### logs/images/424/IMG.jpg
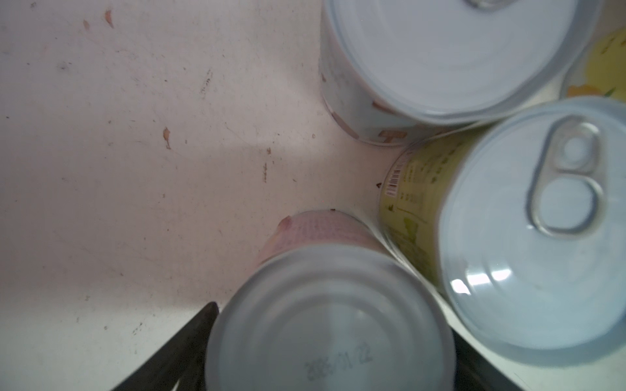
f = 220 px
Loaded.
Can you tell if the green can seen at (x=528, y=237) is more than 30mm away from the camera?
yes
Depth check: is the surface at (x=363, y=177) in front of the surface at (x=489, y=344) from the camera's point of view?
no
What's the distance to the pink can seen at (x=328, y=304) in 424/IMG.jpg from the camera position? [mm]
63
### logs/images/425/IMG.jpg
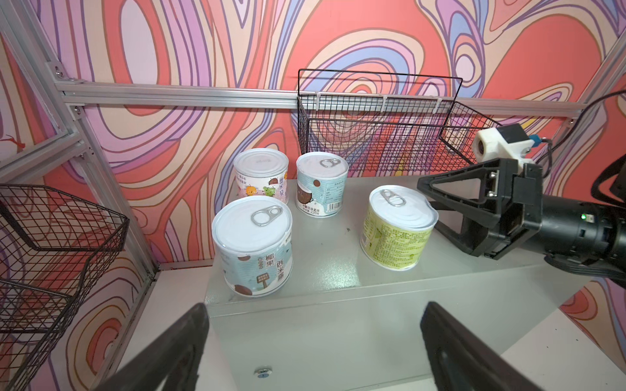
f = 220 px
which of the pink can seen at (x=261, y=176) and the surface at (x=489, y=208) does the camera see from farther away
pink can seen at (x=261, y=176)
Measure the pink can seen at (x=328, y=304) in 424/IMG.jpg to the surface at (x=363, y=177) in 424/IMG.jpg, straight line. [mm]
75
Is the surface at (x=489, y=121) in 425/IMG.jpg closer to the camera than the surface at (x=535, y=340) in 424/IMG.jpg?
no
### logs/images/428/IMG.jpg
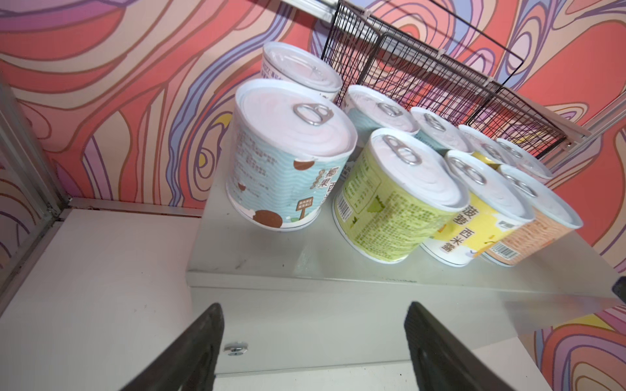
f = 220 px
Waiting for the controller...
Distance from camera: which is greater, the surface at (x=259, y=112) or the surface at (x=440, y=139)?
surface at (x=440, y=139)
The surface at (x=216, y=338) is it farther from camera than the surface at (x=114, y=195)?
no
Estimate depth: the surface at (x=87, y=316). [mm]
345
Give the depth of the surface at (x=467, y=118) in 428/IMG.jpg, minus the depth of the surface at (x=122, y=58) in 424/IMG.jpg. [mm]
410
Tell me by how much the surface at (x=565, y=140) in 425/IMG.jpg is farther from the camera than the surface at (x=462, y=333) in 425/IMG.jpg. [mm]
556
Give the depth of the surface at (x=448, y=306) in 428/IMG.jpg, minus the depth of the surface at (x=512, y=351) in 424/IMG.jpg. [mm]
134
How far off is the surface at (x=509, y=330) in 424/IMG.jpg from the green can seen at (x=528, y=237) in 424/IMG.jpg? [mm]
28
